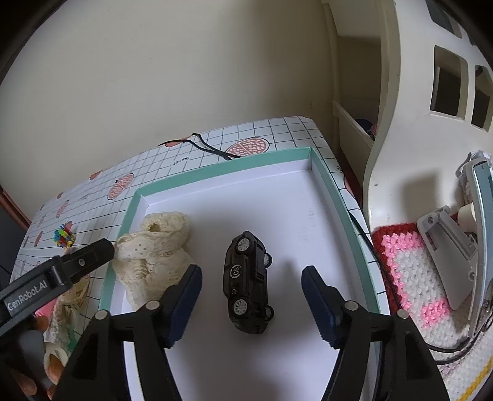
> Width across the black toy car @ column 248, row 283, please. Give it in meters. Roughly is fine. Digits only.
0.03
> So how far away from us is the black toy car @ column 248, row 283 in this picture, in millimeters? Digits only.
118
